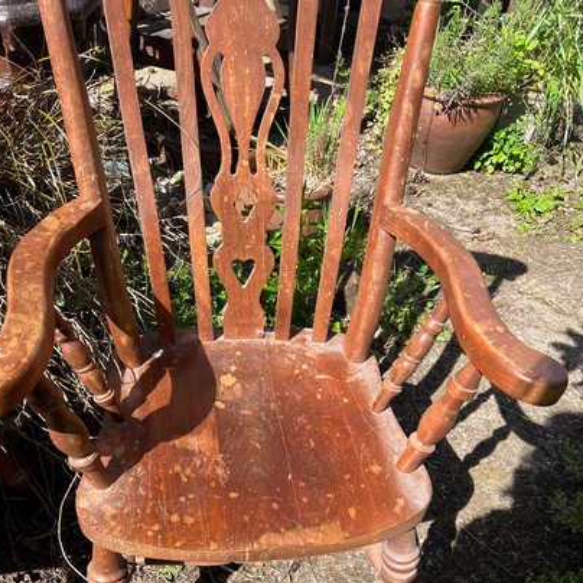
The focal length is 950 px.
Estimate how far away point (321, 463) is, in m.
1.056
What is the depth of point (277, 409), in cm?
112.2
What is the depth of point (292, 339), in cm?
123.9
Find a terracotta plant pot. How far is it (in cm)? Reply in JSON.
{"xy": [452, 132], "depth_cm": 233.2}
